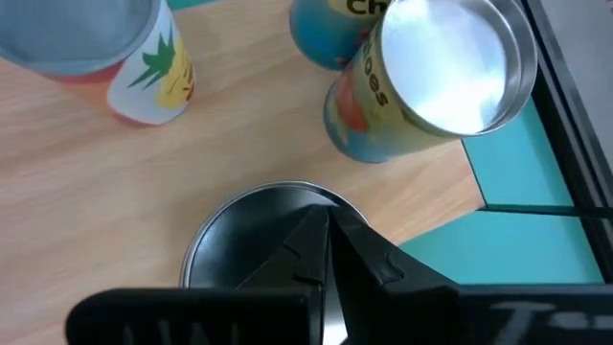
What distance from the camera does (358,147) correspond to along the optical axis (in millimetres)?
185

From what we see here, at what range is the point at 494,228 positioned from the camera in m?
0.28

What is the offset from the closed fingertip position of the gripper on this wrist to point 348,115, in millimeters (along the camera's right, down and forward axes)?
(13, -49, 59)

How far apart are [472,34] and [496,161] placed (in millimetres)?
192

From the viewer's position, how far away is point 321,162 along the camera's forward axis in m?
0.21

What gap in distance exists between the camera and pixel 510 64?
0.426ft

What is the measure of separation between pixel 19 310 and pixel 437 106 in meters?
0.24

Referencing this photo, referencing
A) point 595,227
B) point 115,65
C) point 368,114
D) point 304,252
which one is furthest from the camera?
point 595,227

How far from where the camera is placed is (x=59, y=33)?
0.12 m

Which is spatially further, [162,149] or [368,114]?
[162,149]

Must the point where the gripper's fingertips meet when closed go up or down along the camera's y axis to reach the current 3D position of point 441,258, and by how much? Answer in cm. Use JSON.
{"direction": "down", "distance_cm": 5.4}

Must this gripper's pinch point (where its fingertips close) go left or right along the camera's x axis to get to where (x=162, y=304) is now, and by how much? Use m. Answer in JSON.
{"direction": "left", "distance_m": 0.027}

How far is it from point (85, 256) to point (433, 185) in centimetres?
22.7

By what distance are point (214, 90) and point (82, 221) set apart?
11.1 cm

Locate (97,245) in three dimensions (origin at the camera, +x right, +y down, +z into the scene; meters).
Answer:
(-0.122, 0.043, 0.183)

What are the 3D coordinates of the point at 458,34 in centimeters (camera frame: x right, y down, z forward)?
(6.2, -5.5, 12.6)

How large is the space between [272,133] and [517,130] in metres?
0.23

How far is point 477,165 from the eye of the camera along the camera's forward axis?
10.93 inches

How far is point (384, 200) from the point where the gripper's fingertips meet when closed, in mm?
116

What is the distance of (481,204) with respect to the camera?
227mm

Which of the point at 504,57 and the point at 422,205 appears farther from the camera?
the point at 422,205

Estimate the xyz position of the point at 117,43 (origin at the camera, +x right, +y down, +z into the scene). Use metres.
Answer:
(-0.071, -0.049, 0.119)

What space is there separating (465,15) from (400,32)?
0.103ft

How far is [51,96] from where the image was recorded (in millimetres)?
184

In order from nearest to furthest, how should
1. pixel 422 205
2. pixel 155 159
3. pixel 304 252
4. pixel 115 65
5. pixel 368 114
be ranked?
pixel 304 252 → pixel 115 65 → pixel 368 114 → pixel 155 159 → pixel 422 205

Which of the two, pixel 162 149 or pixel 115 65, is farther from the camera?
pixel 162 149

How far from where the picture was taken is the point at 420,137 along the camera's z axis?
0.437 ft
